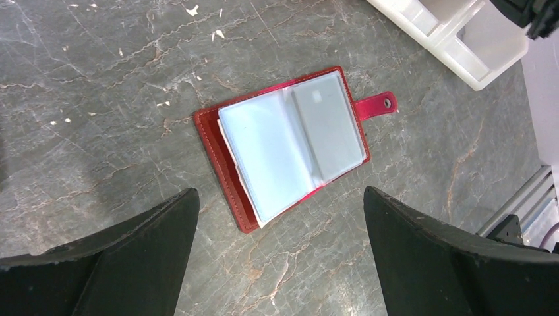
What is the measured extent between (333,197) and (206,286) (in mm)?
139

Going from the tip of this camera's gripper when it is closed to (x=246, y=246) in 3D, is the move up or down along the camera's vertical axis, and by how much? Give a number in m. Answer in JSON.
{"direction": "down", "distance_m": 0.053}

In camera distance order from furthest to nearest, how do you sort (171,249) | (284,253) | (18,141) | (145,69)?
(284,253), (145,69), (18,141), (171,249)

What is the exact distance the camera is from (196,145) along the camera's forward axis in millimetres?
215

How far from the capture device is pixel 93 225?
0.18 m

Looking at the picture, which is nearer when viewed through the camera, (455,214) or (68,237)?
(68,237)

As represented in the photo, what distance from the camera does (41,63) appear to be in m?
0.17

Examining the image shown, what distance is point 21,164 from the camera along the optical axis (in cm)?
16.3

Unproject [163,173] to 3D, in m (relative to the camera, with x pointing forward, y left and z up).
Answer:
(0.202, 0.086, -0.010)

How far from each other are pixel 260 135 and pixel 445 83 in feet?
1.02

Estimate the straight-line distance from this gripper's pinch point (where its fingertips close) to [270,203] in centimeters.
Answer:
8.2

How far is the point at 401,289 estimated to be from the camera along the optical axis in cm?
10.3

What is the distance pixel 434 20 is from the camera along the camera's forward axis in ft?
1.01

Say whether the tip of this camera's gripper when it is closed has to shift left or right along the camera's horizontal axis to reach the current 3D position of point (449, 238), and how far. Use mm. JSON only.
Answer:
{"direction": "right", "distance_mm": 50}

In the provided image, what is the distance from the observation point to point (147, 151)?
198 mm

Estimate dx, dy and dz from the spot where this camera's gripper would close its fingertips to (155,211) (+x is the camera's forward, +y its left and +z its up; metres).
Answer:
(-0.039, 0.048, -0.002)

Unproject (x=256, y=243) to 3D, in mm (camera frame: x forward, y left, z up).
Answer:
(238, 23, -71)

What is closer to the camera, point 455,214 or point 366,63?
point 366,63

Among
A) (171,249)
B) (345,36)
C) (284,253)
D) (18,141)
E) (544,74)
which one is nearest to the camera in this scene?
(171,249)

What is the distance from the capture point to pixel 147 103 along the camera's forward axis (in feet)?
0.65

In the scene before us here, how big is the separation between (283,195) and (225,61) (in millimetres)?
119

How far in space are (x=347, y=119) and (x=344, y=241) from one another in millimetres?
123

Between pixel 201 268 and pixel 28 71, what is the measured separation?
0.17 metres

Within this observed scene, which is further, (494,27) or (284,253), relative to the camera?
(494,27)

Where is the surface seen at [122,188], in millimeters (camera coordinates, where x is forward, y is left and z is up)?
(189, 108, -20)

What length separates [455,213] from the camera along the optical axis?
1.300 feet

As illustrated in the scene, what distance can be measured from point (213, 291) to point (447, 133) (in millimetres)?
360
